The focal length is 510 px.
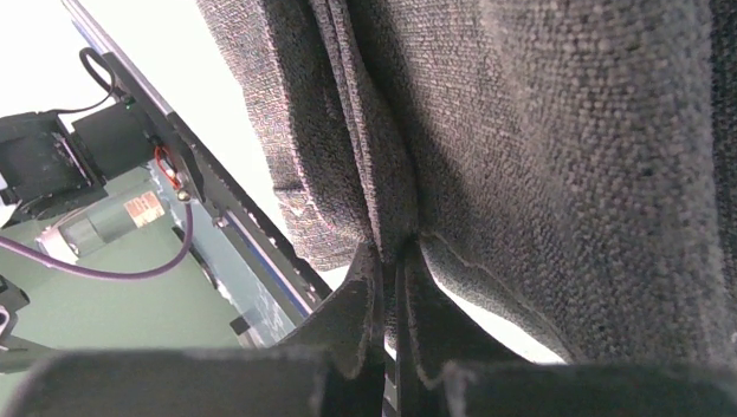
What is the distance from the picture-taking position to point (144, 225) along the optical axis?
38.19 inches

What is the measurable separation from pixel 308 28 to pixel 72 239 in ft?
2.80

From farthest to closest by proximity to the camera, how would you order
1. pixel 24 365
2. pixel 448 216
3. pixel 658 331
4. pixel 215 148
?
pixel 24 365 → pixel 215 148 → pixel 448 216 → pixel 658 331

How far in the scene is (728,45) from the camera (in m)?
0.06

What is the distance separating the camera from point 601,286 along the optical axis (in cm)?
8.3

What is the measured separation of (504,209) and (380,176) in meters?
0.04

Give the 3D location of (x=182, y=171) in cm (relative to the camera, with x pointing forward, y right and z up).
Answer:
(47.4, -16.9, 3.4)

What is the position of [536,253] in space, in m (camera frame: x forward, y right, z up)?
(0.097, 0.032, -0.009)

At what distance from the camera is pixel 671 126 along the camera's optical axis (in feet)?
0.20

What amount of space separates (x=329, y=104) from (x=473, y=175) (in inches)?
1.75

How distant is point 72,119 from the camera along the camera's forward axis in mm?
474

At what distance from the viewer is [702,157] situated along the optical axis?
0.06 meters

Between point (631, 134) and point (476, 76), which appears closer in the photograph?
point (631, 134)

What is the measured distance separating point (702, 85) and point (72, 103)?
2.863ft

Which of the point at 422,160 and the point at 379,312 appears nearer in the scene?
the point at 379,312

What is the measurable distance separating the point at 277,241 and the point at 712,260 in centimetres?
30.6

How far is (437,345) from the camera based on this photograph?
0.07 m

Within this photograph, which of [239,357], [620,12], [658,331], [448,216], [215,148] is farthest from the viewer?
[215,148]

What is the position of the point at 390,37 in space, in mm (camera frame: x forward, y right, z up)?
(111, 5, 38)

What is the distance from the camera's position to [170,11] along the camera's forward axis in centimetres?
27.6

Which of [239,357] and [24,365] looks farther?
[24,365]

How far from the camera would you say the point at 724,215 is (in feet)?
0.24

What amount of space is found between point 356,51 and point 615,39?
6.9cm
